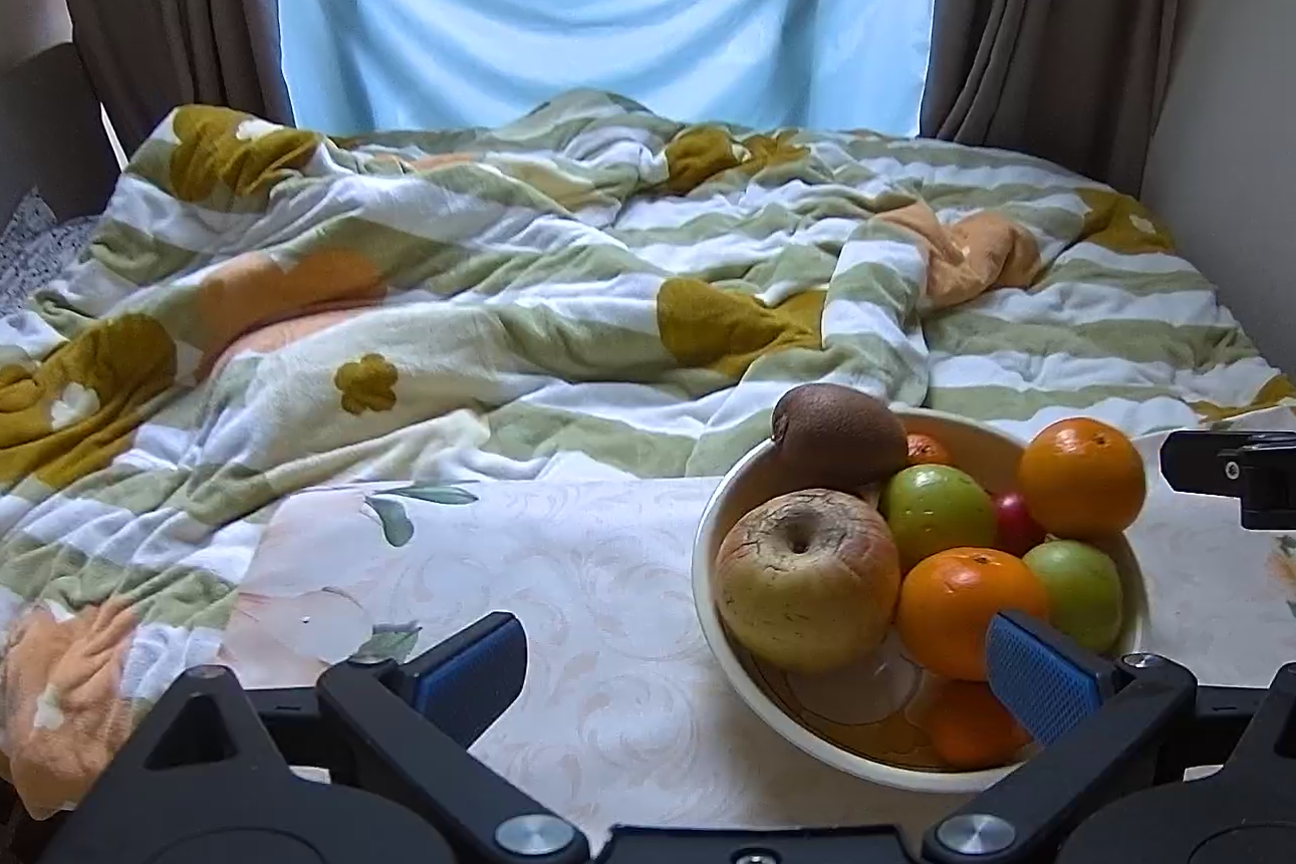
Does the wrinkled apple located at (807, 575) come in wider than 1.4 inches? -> yep
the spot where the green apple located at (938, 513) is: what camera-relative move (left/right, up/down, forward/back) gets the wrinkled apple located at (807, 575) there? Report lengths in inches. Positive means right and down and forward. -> [+2.2, -0.7, +1.6]
